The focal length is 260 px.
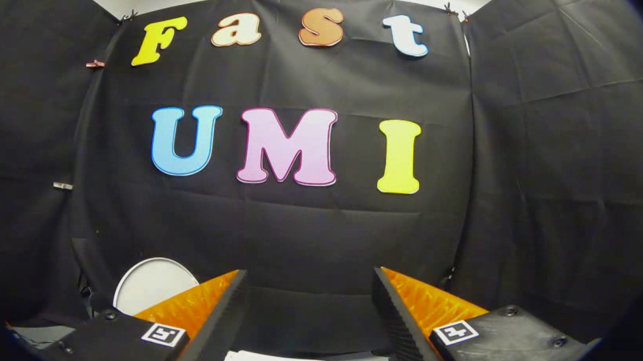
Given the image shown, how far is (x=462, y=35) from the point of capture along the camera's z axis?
904mm

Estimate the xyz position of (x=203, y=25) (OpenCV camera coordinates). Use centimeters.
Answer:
(-57.5, -86.4, 95.0)

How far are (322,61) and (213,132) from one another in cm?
52.9

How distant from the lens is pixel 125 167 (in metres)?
0.881

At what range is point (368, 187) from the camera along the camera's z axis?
2.876 feet

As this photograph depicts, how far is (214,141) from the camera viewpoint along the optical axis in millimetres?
887

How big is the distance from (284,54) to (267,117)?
0.329 meters

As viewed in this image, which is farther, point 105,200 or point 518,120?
point 105,200

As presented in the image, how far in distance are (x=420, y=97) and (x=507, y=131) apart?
36.9cm

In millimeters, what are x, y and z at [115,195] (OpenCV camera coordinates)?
(-905, 91, 875)

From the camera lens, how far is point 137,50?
3.076ft

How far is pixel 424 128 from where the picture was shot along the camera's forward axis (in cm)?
89.2

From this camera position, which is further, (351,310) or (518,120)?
(351,310)

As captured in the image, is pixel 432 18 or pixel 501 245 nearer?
pixel 501 245

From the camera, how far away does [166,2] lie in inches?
39.68

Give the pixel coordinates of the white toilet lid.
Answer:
(150,280)

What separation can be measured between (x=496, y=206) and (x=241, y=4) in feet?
5.051

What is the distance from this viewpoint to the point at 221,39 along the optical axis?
0.941m
